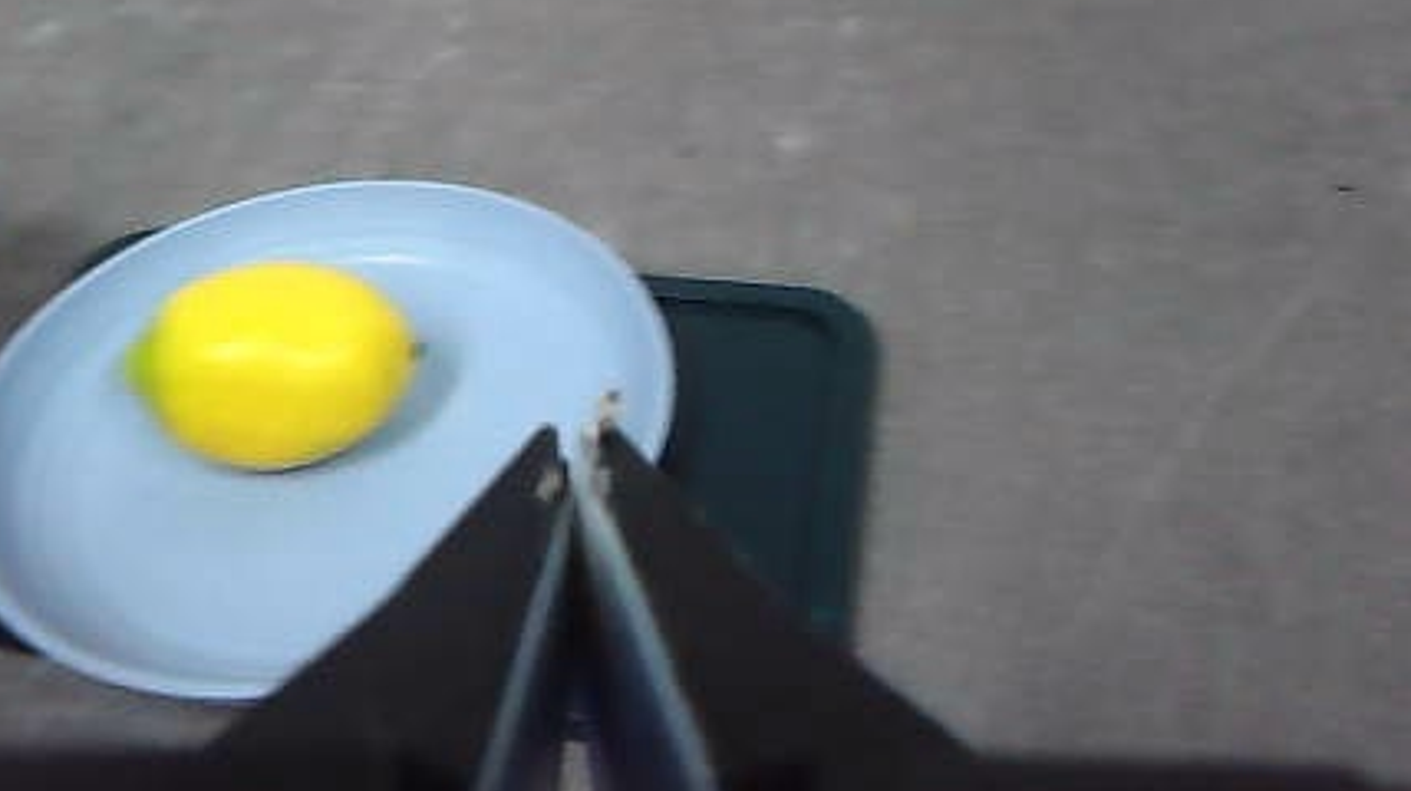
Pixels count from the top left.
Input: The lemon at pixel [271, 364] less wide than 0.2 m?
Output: Yes.
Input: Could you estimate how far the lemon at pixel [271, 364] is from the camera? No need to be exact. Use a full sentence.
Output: The distance between the lens and the lemon at pixel [271, 364] is 0.40 m.
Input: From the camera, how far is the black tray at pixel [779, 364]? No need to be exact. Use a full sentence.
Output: The camera is separated from the black tray at pixel [779, 364] by 0.46 m.
